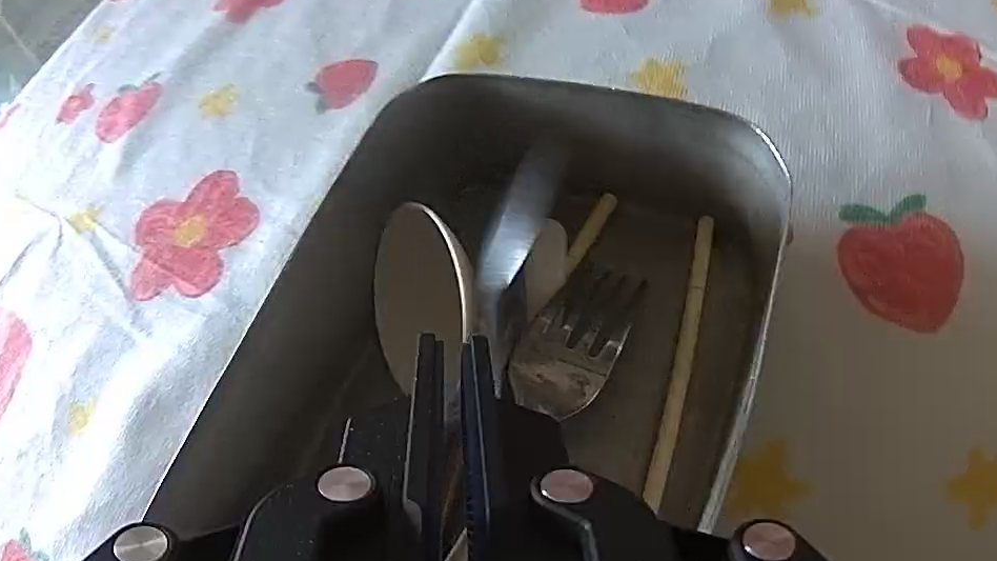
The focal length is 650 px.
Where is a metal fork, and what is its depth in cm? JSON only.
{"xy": [564, 359], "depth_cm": 17.3}
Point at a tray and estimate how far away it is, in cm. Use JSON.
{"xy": [447, 145], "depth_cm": 21.3}
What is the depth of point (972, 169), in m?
0.186
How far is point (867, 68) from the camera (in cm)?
22.7
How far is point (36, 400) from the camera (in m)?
0.235
